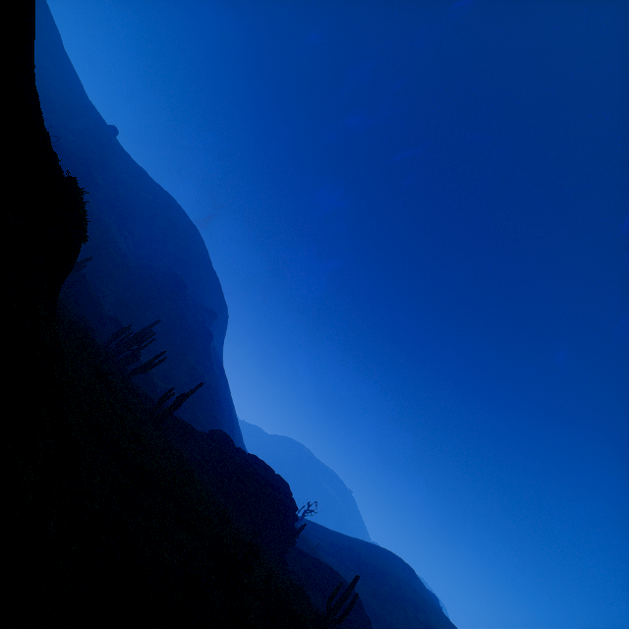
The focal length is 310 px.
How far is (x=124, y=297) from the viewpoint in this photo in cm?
6044

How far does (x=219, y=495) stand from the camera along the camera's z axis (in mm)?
22578

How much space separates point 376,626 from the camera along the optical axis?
51.3 m

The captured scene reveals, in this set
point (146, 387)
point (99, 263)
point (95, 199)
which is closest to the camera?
point (146, 387)

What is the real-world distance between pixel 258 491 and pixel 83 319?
23143 mm

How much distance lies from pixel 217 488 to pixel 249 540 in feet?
29.5

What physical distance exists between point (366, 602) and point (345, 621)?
2988cm

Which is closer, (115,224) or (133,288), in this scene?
(133,288)

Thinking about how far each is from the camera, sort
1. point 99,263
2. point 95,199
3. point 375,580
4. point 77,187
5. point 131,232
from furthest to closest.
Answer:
point 131,232 → point 95,199 → point 375,580 → point 99,263 → point 77,187

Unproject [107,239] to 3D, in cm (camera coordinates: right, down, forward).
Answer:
(-4239, -1540, 6444)

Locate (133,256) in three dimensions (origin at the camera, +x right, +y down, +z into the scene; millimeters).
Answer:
(-43314, -13969, 75125)

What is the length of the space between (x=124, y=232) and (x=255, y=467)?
232ft

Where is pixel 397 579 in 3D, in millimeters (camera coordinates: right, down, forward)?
(18105, 57742, 68562)

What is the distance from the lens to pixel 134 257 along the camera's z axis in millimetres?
74938

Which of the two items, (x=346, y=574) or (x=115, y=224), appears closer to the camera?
(x=346, y=574)

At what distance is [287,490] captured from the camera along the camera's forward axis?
32688 millimetres

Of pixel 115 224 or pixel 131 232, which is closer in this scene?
pixel 115 224

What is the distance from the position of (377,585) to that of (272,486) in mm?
51736

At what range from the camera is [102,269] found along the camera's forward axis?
191 ft

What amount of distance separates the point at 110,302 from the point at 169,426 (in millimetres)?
38138

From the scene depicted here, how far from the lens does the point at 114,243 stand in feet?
219

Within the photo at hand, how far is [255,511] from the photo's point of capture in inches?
1075

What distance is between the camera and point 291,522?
32281 mm
